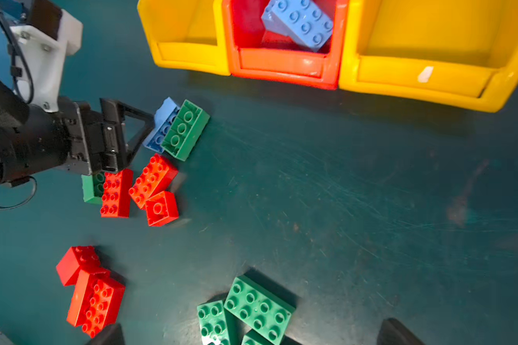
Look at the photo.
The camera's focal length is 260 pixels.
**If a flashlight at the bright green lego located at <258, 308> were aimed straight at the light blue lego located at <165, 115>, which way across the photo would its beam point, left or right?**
left

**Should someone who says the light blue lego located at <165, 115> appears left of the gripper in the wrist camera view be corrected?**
no

